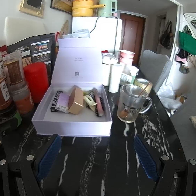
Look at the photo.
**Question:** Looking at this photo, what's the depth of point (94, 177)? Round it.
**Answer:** Maybe 19 cm.

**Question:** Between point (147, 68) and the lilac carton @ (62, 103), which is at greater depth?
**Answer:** Point (147, 68) is farther.

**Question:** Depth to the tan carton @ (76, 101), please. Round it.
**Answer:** It's 33 cm away.

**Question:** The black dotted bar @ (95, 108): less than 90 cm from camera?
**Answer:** Yes.

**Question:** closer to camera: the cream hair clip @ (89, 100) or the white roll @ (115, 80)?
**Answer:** The cream hair clip is closer.

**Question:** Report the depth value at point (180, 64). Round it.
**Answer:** 149 cm.

